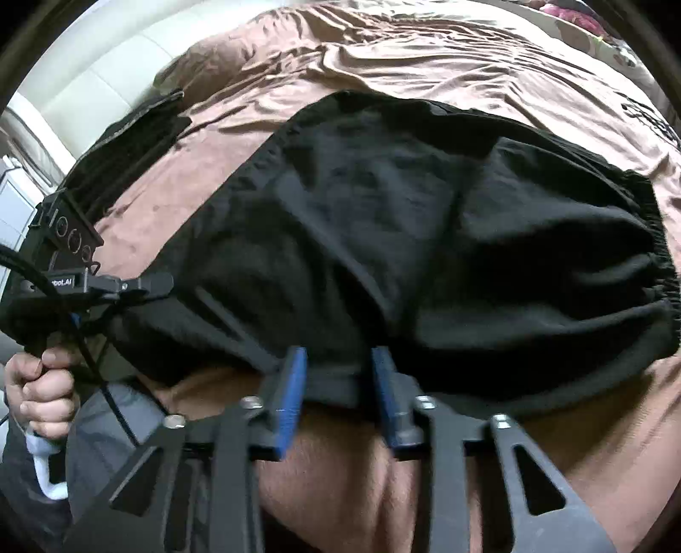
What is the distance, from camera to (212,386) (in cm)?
14.5

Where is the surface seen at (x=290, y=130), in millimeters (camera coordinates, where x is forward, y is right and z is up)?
(227, -44, 151)

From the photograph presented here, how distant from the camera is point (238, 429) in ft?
0.218

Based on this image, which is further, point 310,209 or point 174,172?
point 174,172

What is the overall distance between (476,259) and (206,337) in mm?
148

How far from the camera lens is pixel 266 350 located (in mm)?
138

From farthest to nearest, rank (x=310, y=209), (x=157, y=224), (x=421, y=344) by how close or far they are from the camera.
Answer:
(x=157, y=224), (x=310, y=209), (x=421, y=344)

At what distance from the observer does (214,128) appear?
0.348m

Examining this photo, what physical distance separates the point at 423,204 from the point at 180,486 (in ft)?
0.567

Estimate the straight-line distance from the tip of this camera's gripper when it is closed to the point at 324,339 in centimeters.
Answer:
1.4

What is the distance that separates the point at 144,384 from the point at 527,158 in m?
0.298

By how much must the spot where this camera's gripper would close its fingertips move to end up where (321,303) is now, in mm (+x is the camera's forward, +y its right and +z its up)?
(10, -9, 29)

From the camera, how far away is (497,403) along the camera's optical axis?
104 millimetres

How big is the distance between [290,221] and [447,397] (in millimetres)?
131

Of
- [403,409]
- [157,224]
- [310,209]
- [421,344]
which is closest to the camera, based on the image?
[403,409]

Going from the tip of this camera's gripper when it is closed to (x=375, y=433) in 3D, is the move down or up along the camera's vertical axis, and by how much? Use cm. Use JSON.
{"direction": "down", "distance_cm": 3.8}

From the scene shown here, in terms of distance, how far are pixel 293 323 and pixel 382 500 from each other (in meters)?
0.106

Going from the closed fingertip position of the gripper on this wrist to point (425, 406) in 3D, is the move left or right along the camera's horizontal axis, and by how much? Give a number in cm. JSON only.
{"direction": "right", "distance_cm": 2.7}

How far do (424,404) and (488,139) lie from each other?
0.603 feet

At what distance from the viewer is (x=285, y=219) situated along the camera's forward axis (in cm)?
16.3

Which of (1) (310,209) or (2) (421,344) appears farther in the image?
(1) (310,209)

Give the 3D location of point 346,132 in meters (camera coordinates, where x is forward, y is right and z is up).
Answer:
(0.205, 0.009, 0.133)

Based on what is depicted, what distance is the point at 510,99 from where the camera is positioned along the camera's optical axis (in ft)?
0.732

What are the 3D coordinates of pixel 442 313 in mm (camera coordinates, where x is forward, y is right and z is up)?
(119, 49, -12)

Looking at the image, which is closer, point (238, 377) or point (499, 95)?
point (238, 377)

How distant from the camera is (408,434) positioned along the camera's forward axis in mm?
69

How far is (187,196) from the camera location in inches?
10.85
